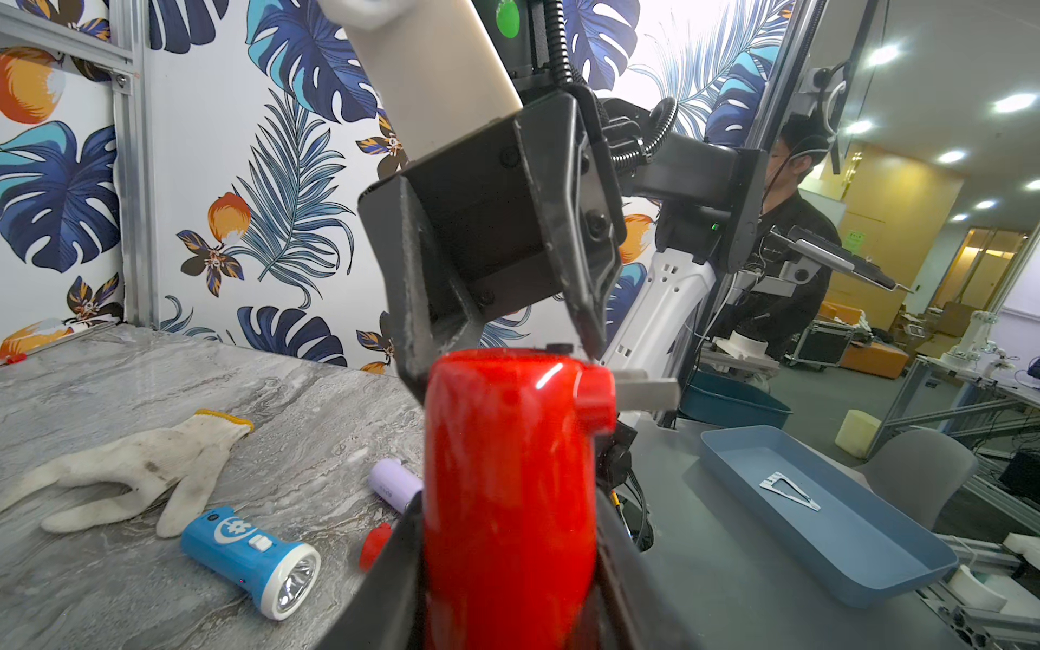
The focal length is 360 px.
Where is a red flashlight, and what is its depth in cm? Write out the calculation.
Pixel: (507, 440)
Edge pixels: (423, 497), (594, 503)
Apparent size = √((594 - 423)² + (503 - 497)²) = 171 px
True size ≈ 3.3 cm
Depth = focal length × true size / apparent size = 360 × 3.3 / 171 = 6.9 cm
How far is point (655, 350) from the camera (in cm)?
40.0
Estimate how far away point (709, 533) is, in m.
0.479
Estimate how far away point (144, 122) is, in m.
0.603
